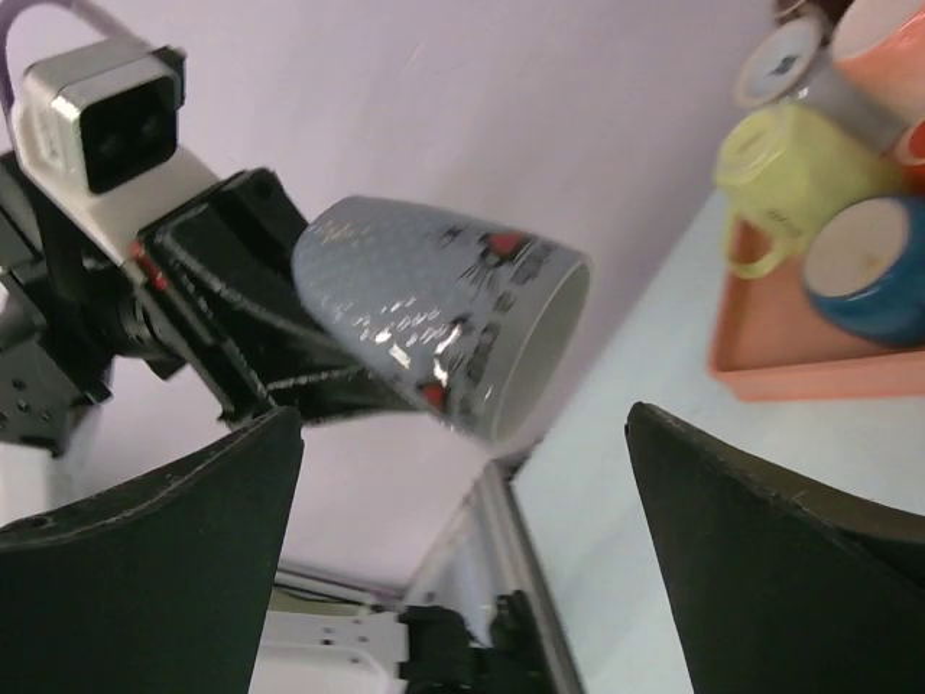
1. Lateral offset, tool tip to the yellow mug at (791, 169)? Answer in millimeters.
213 mm to the right
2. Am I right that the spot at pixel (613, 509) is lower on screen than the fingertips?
yes
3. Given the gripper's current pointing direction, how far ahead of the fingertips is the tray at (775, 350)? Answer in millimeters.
184 mm
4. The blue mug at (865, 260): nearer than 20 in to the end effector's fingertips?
yes
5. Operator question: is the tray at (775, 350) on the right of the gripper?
yes
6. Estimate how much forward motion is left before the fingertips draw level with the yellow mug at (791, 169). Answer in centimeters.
22.9 cm
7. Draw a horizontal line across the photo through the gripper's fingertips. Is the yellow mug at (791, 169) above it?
yes
